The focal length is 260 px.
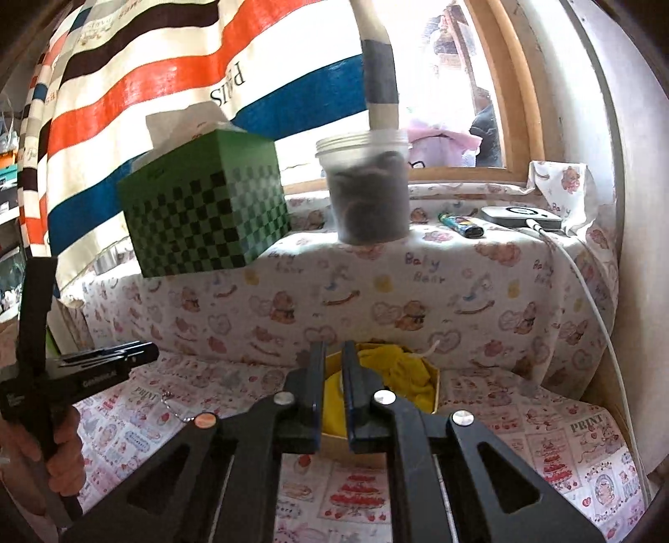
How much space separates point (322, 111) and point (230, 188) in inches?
5.21

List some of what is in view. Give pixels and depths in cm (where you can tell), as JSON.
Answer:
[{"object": "green checkered box", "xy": [200, 217], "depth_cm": 21.4}, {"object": "white cable", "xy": [570, 260]}, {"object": "plastic jar", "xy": [368, 188], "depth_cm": 21.7}, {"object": "lighter", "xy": [460, 223], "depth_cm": 23.0}, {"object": "ball chain", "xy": [171, 409]}]

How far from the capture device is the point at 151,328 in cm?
33.9

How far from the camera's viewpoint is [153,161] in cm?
19.4

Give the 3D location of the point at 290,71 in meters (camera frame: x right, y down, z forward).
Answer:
(-0.046, -0.226, 0.204)

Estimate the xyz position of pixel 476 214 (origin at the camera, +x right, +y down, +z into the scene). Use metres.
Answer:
(0.179, -0.084, 0.275)

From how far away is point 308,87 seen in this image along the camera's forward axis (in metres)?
0.214

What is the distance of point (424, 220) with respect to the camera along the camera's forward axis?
0.954 ft

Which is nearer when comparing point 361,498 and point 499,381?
point 361,498

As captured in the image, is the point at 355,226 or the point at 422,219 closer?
the point at 355,226

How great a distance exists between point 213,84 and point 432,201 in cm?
37.9

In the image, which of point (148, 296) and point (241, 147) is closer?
point (241, 147)

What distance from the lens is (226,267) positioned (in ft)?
0.767

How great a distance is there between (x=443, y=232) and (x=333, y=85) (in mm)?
188

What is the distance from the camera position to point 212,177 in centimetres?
19.5

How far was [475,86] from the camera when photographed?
0.924ft

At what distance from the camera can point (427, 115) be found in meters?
0.323

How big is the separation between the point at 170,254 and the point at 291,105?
21.6cm
